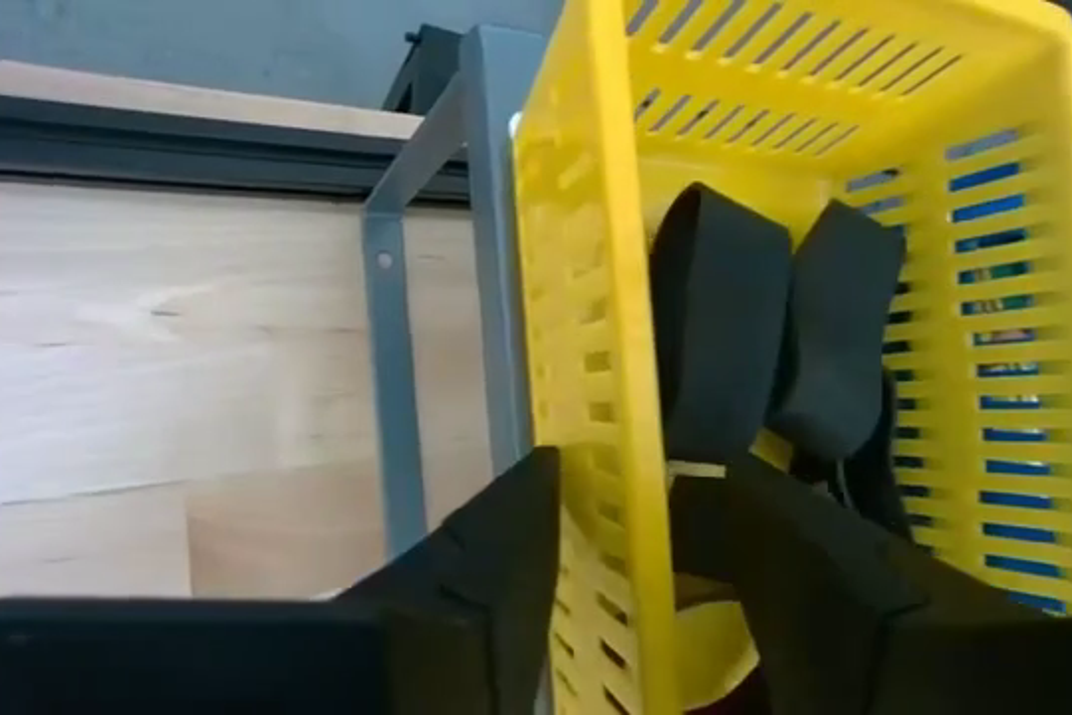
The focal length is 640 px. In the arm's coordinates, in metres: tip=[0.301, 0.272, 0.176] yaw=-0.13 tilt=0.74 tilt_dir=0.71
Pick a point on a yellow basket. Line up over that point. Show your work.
Yellow basket: pixel (898, 108)
Where the gripper would land: (384, 474)
Error right in the picture ~ 0.078 m
Error up in the picture ~ 0.091 m
Picture right, in the arm's axes = (cos(yaw), sin(yaw)) = (cos(-0.13), sin(-0.13)) = (0.992, -0.130)
Picture up, in the arm's axes = (-sin(yaw), cos(yaw)) = (0.130, 0.992)
Move = error right * picture right + error up * picture up = 0.078 * (0.992, -0.130) + 0.091 * (0.130, 0.992) = (0.089, 0.080) m
Goal = tip + move = (0.301, 0.272) + (0.089, 0.080) = (0.390, 0.352) m
Distance to move = sqrt(0.089**2 + 0.080**2) = 0.120 m
Already lined up (within 0.02 m)? 0.120 >= 0.02, so no
